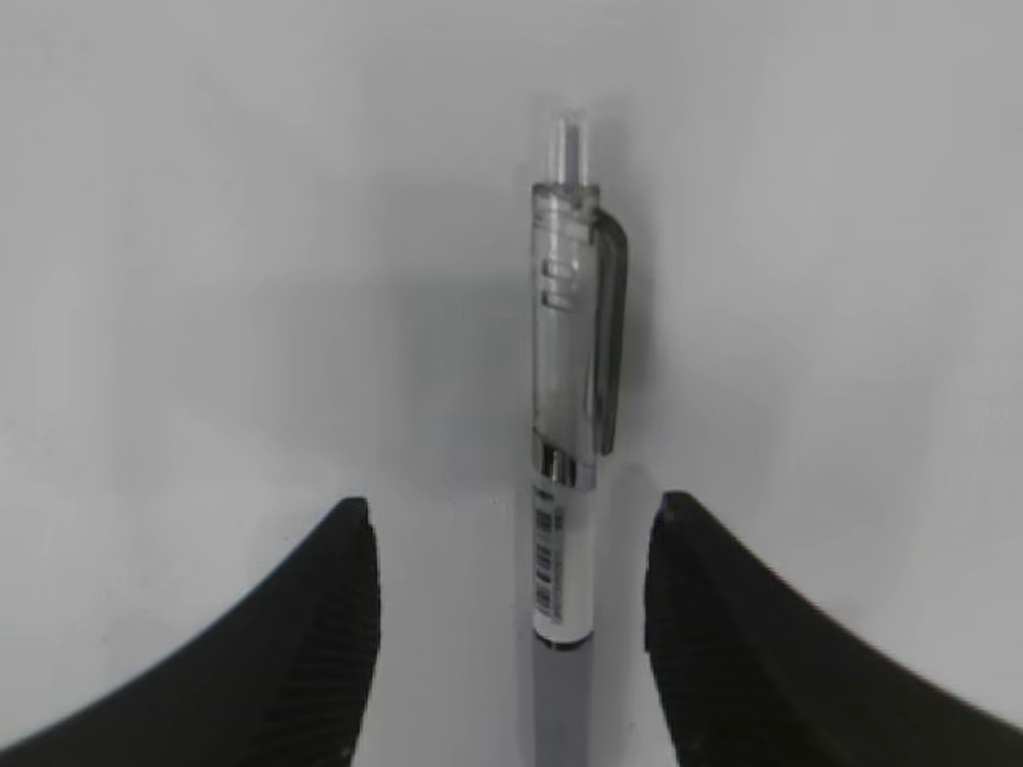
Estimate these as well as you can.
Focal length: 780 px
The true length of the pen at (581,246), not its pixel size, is 96 mm.
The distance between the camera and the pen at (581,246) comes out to 130 mm.
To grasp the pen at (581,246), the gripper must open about 16 mm.
